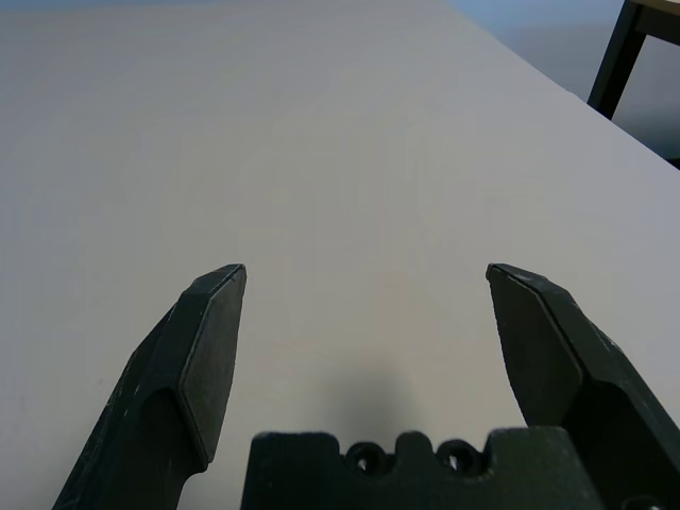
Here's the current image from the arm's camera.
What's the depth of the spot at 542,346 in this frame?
roughly 95 mm
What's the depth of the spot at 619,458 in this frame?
roughly 75 mm
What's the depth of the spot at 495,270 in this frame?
roughly 121 mm
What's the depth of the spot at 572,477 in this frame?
roughly 56 mm
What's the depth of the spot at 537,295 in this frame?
roughly 100 mm
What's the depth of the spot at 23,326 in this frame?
roughly 218 mm
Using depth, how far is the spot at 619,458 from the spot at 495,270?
roughly 56 mm
